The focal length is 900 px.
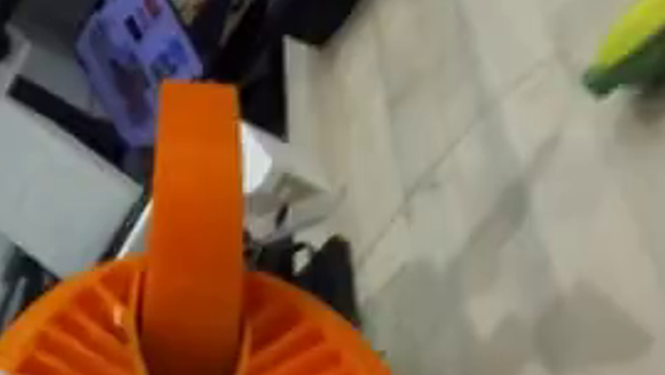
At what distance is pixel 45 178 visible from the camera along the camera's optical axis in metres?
0.406

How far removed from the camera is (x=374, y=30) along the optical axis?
0.767 meters

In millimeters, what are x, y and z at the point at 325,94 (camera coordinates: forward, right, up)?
(799, -8, 80)

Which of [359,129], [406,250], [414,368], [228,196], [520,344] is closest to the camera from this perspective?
[228,196]

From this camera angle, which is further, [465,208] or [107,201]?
[465,208]

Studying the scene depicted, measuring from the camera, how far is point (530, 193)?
1.645 ft

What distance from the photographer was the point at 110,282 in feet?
0.572

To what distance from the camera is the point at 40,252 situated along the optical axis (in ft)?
1.332

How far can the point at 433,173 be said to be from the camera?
23.32 inches

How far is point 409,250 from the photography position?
1.903ft

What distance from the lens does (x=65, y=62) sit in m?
3.386

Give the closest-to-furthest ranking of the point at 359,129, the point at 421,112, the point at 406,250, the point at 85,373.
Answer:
the point at 85,373 → the point at 406,250 → the point at 421,112 → the point at 359,129

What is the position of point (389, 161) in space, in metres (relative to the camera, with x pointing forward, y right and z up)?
(0.651, 0.037, 0.018)

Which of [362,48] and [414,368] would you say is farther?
[362,48]

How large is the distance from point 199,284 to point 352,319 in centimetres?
42.9

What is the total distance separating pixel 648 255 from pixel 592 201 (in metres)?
0.051

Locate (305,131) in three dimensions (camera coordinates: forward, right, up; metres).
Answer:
(0.803, -0.025, 0.048)

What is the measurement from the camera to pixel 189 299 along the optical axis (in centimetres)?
17.3

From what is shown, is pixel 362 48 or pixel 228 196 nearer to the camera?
pixel 228 196

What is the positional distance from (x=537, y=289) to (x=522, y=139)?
10.0cm

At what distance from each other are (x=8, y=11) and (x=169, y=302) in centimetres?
28.1

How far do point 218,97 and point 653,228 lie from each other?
11.01 inches

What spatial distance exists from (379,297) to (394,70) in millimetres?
198
